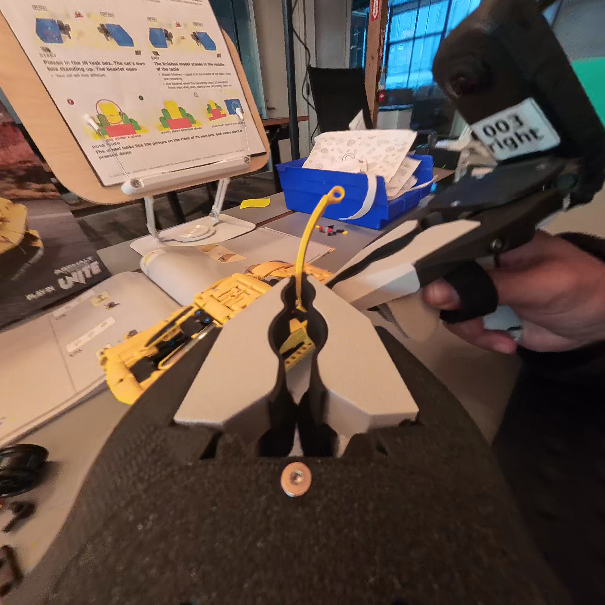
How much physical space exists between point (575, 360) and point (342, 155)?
22.49 inches

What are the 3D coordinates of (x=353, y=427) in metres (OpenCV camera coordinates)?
(0.013, 0.033, 0.068)

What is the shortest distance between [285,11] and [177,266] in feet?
2.231

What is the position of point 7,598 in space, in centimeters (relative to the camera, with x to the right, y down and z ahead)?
(-15.7, 15.7, 13.5)

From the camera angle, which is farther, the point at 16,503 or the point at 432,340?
the point at 432,340

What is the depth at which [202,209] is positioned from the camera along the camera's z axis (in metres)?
2.574

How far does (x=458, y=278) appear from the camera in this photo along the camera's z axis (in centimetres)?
13.2

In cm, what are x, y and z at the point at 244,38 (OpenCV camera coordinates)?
(-81.4, -373.0, 359.2)

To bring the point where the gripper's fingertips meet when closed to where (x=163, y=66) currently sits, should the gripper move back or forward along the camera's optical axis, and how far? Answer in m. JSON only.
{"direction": "forward", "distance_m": 0.230}

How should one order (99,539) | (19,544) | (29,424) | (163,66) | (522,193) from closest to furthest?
(99,539) < (522,193) < (19,544) < (29,424) < (163,66)

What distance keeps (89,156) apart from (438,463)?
47.8 centimetres

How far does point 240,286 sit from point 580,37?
822.9cm

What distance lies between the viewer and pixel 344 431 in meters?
0.071

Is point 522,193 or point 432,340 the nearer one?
point 522,193

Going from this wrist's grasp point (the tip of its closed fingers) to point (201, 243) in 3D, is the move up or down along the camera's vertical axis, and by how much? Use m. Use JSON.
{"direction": "up", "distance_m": 0.104}

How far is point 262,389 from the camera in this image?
0.235 feet

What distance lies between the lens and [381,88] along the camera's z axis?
380.2 centimetres

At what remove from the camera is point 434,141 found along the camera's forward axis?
3.359 ft

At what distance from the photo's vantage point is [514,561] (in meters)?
0.040

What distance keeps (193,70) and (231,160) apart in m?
0.143

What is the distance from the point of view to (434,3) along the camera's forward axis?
471.3 cm

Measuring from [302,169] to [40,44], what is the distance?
39.6 centimetres

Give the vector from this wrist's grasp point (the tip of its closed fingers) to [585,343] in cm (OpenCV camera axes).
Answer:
(18.5, 4.1, 1.3)

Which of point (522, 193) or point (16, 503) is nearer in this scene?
point (522, 193)

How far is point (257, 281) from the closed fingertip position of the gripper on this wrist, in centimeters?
11.6

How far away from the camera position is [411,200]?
1.714 ft

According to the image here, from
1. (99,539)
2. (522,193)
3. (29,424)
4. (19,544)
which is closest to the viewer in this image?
(99,539)
